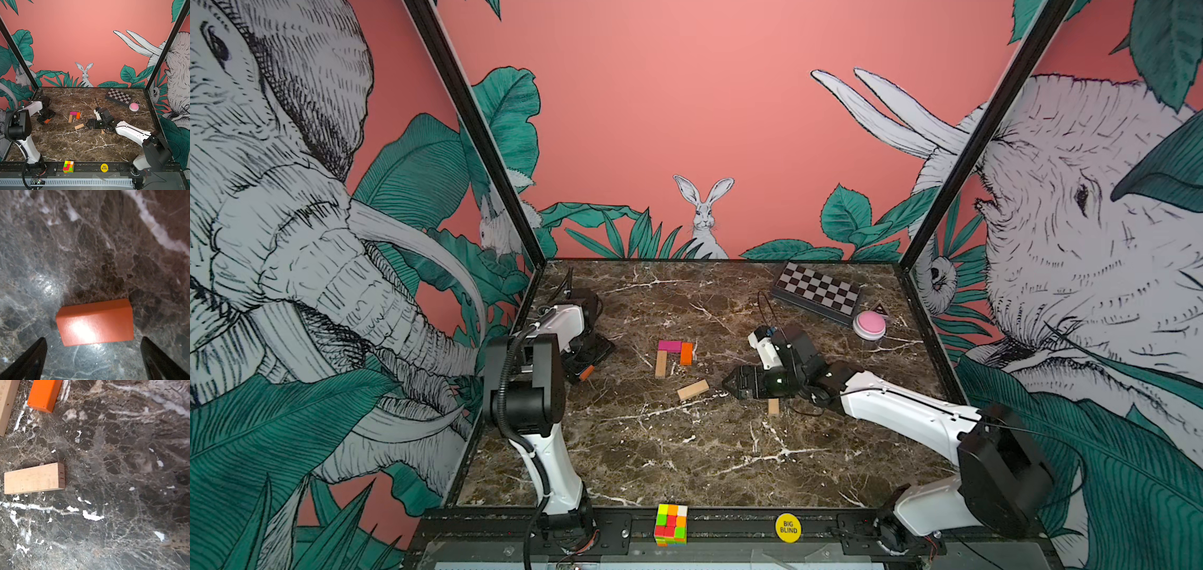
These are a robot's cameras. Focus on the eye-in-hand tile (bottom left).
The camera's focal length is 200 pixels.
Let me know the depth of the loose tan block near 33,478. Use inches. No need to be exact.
8 in

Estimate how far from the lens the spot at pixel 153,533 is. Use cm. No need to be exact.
18 cm

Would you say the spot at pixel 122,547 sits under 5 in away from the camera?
nope

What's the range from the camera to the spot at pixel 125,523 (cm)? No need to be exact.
19 cm

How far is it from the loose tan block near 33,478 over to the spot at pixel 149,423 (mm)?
120 mm

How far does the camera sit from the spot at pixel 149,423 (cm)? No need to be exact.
19 cm

